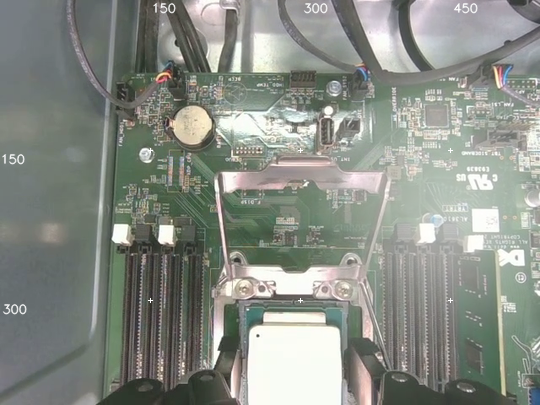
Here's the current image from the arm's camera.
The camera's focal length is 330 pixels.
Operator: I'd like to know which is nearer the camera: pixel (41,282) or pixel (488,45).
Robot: Pixel (41,282).
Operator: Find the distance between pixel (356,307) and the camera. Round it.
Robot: Approx. 16 cm.
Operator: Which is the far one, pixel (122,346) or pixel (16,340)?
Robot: Pixel (122,346).
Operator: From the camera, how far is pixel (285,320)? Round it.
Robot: Approx. 15 cm.
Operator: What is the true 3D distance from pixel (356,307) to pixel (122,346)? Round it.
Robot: Approx. 11 cm.
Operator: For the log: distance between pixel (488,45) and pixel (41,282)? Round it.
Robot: Approx. 25 cm.
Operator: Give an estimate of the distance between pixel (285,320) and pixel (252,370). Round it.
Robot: Approx. 3 cm.
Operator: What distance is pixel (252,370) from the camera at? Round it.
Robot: Approx. 15 cm.
